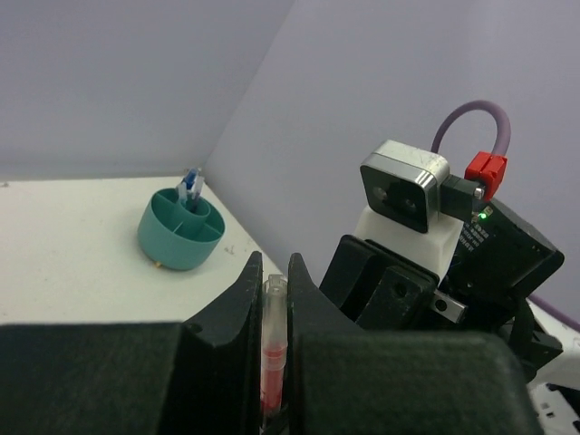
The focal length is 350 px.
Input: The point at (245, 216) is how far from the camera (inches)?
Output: 38.1 in.
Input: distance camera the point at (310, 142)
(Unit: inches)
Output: 33.2 in.
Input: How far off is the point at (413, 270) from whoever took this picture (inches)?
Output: 7.3 in.
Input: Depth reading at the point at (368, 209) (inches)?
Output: 8.5 in.
